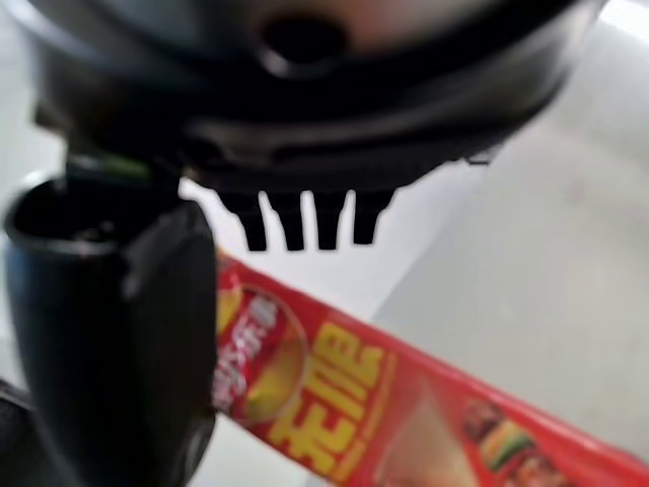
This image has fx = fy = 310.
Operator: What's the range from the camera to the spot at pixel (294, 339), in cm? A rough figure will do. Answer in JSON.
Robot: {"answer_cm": 9}
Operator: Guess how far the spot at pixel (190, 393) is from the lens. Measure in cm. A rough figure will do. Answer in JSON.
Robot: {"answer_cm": 7}
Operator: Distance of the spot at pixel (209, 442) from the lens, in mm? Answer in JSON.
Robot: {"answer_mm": 80}
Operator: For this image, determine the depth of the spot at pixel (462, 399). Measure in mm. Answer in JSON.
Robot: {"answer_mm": 85}
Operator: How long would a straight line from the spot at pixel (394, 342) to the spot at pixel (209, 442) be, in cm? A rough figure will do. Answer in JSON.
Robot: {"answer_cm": 7}
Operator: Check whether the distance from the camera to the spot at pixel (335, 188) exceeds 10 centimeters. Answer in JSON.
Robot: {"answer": false}
